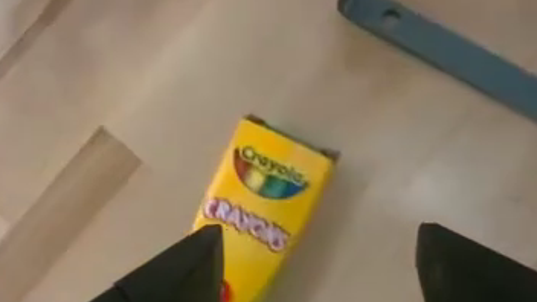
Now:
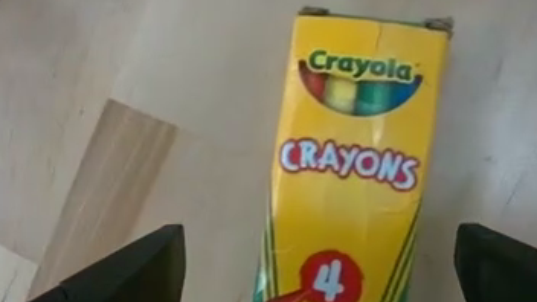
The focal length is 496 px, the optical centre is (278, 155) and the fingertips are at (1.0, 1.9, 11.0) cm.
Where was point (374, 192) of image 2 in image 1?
[256, 248]
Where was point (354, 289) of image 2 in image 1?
out of view
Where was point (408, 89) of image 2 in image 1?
[297, 189]
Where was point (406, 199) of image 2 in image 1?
[275, 257]
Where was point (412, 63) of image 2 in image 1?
[305, 173]
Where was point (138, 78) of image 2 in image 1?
[127, 117]
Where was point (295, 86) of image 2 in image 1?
[228, 163]
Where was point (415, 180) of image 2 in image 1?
[284, 247]
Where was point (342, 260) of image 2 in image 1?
[225, 288]
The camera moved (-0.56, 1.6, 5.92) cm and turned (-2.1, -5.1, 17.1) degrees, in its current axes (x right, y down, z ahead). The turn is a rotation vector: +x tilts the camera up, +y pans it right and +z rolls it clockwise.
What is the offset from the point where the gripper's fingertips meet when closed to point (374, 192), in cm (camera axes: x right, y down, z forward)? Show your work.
Same point in image 1: (256, 248)
Lens distortion: small
Corrected for the turn = (256, 248) rotated by (2.1, 5.1, -17.1) degrees = (325, 226)
Parallax in x = 325 - 374 = -49 px
Pixels from centre = 325 - 278 = 47 px
Depth = (focal length * move right - pixels from centre * move ahead) / parallax = (496 * (-0.56) - 47 * 5.92) / (-49) = (-277.76 - 278.24) / (-49) = -556 / (-49) = 11.3 cm
Right of the camera = (x - centre x) * depth / focal length = (374 - 278) * 11.3 / 496 = 2.2 cm
Down from the camera = (y - centre y) * depth / focal length = (192 - 155) * 11.3 / 496 = 0.8 cm
Offset = (right, down, depth) - fingertips = (2.2, 0.8, 11.3) - (1.0, 1.9, 11.0) = (1.2, -1.1, 0.3) cm
Would closing now pinch that exact spot? maybe
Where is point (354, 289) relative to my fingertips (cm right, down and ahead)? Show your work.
Same point in image 1: out of view, so can't triangulate
Depth: about 11.2 cm
Right of the camera = (x - centre x) * depth / focal length = (354 - 278) * 11.2 / 496 = 1.7 cm
Down from the camera = (y - centre y) * depth / focal length = (289 - 155) * 11.2 / 496 = 3.0 cm
Offset = (right, down, depth) - fingertips = (1.7, 3.0, 11.2) - (1.0, 1.9, 11.0) = (0.7, 1.1, 0.2) cm
Would closing now pinch that exact spot? maybe
